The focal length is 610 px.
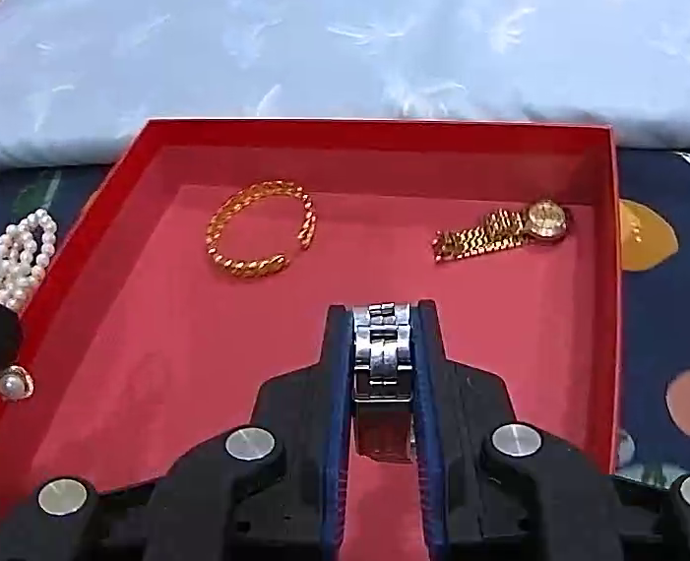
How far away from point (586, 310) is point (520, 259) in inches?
1.57

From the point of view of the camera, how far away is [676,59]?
0.274 metres

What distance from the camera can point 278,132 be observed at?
29.1 cm

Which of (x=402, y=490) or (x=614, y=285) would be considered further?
(x=402, y=490)

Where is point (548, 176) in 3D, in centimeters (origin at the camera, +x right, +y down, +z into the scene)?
(9.2, -4.5, 26.3)

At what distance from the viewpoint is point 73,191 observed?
0.370 metres

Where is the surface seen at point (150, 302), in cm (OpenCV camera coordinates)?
(-9.9, 1.3, 30.0)

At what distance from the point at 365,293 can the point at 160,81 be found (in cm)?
19.8

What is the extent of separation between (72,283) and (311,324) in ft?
0.384

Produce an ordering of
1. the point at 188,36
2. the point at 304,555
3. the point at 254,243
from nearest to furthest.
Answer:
the point at 304,555 < the point at 254,243 < the point at 188,36

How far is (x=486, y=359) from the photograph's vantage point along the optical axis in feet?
0.793

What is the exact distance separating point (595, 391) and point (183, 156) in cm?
24.0

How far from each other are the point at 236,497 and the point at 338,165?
0.782ft

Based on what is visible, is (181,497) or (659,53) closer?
(181,497)

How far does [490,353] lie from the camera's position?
0.243 m

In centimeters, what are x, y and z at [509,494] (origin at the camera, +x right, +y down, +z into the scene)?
(2.1, 2.8, 7.4)

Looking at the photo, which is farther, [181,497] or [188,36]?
[188,36]

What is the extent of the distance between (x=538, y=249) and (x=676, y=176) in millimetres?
81

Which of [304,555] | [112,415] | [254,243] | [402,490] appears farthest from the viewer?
[254,243]

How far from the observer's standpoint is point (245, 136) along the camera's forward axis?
30.0 centimetres

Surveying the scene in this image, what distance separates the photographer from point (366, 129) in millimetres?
274

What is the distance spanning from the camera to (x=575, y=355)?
232 millimetres

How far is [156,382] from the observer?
0.270 m
